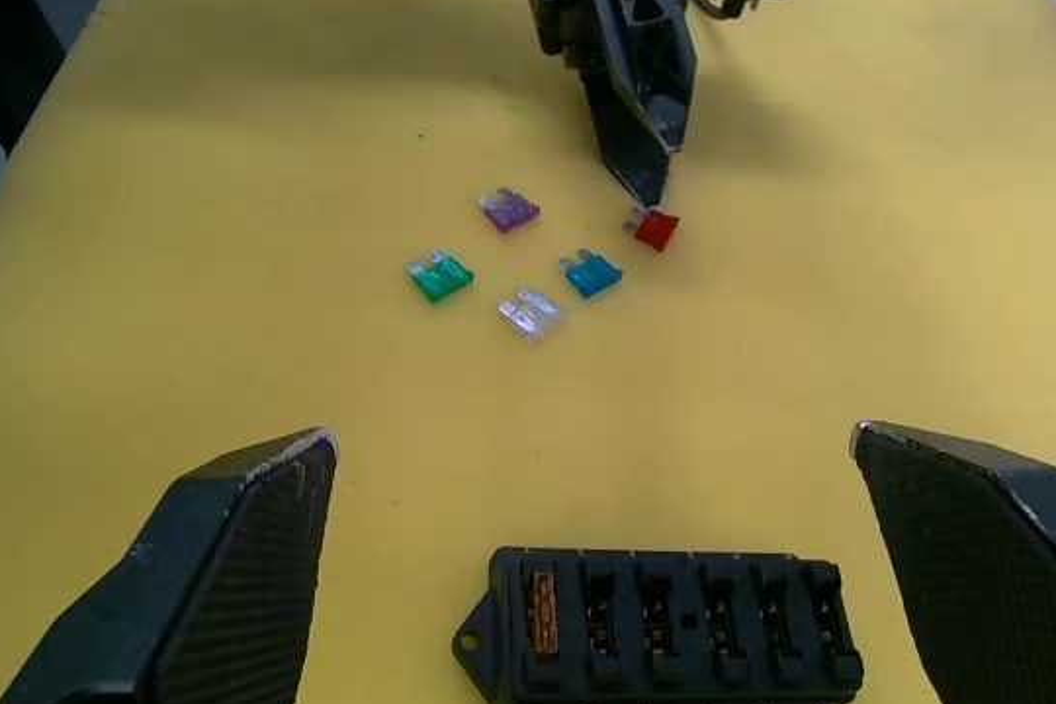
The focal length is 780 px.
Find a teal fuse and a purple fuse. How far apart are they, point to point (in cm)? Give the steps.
Teal fuse: pixel (439, 278), depth ≈ 26.0 cm
Purple fuse: pixel (509, 210), depth ≈ 28.4 cm
Difference in the image plane ≈ 3.6 cm
Depth difference = 28.4 − 26.0 = 2.4 cm
Distance = √(difference in the image plane² + depth difference²) = √(3.6² + 2.4²) = 4.3 cm
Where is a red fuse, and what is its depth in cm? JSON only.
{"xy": [656, 229], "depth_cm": 28.8}
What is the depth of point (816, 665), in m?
0.189
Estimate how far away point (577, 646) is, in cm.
18.2
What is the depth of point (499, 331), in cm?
25.6
